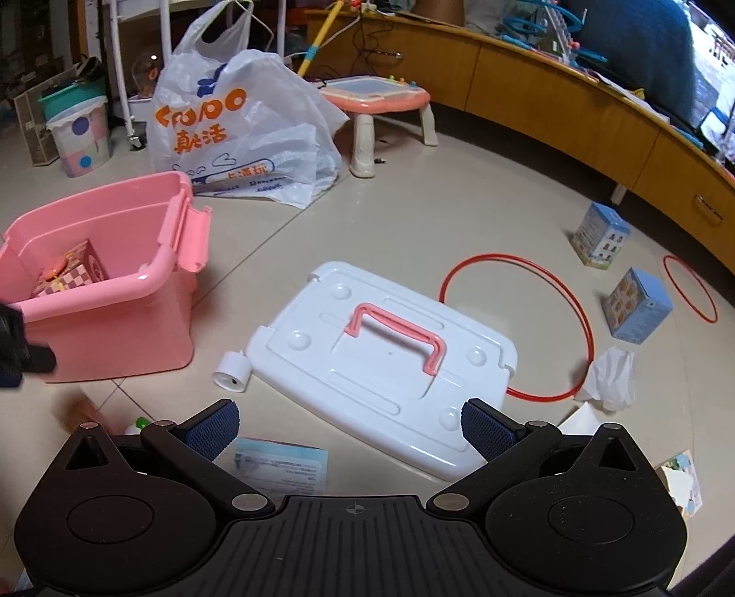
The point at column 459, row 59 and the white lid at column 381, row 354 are 81 centimeters apart.
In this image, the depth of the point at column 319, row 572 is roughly 4 centimeters.
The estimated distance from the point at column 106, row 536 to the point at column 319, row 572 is 4 centimeters.
